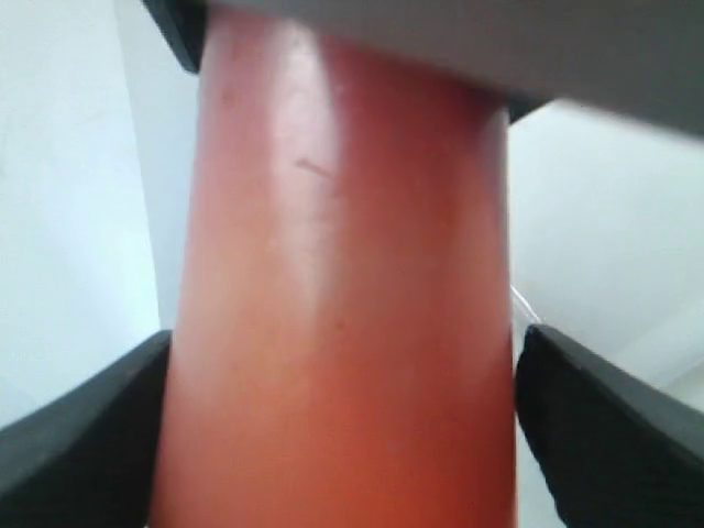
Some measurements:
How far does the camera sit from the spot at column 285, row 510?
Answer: 76 mm
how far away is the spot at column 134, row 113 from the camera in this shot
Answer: 377 mm
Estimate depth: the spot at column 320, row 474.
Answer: 75 mm
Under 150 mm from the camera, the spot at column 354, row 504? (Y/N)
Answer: Y
